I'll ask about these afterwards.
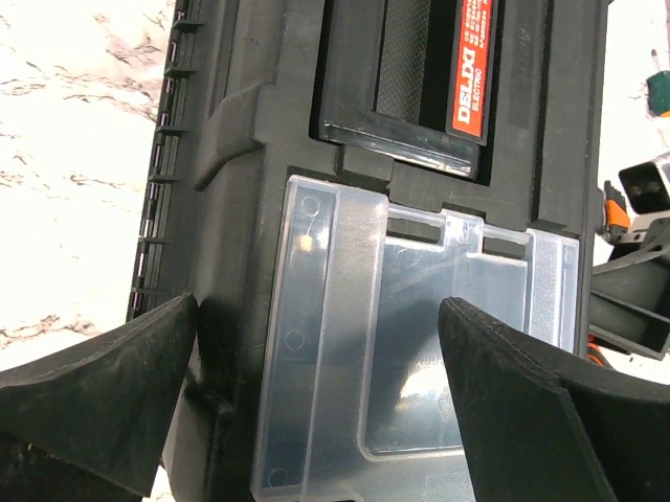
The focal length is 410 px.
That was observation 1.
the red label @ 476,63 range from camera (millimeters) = 170
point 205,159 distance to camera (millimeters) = 156
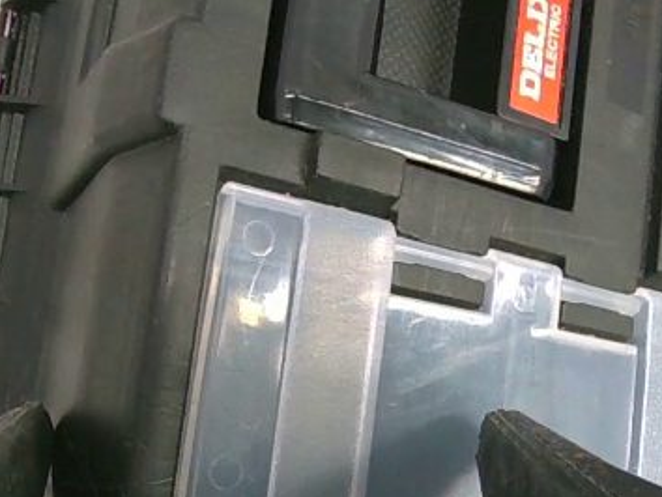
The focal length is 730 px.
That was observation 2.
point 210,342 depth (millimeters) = 126
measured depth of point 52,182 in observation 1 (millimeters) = 275
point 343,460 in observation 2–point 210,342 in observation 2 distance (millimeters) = 34
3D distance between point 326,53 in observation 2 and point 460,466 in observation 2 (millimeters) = 86
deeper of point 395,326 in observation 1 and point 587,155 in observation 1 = point 587,155 in observation 1
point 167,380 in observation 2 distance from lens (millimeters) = 123
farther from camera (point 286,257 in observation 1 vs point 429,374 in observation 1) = point 429,374 in observation 1
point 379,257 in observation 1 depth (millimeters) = 147
